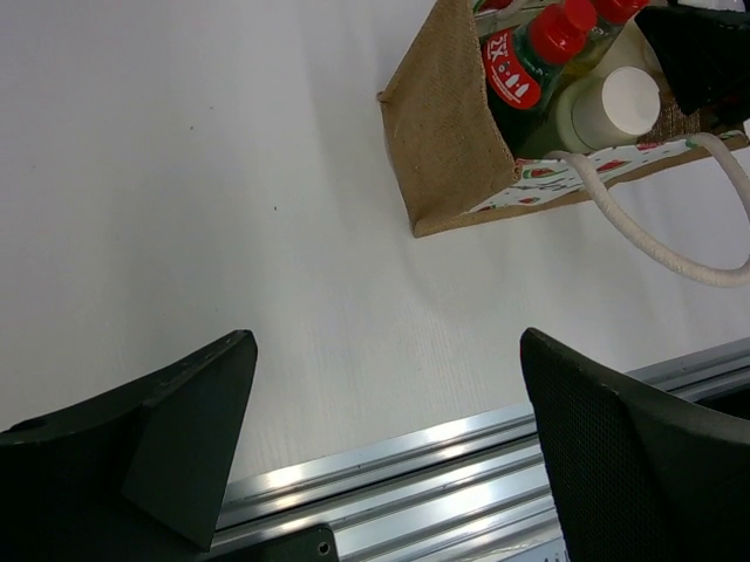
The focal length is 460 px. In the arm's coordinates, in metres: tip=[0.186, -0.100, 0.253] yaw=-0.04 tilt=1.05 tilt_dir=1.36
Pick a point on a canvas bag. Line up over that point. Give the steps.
Canvas bag: pixel (445, 129)
Going straight down, the gripper lands at: (301, 347)
Offset right in the image ≈ 0.085 m
Offset up in the image ≈ 0.153 m
Image right, in the arm's axes = (cos(yaw), sin(yaw)) = (cos(-0.04), sin(-0.04)) = (0.999, -0.040)
Image up, in the arm's axes = (-sin(yaw), cos(yaw)) = (0.040, 0.999)
Move = offset right · image right + offset up · image up = 0.085 · (0.999, -0.040) + 0.153 · (0.040, 0.999) = (0.091, 0.149) m
Goal = tip + move = (0.186, -0.100) + (0.091, 0.149) = (0.277, 0.049) m
Distance to move = √(0.091² + 0.149²) = 0.175 m
Already lined up (within 0.02 m)? 0.175 ≥ 0.02, so no
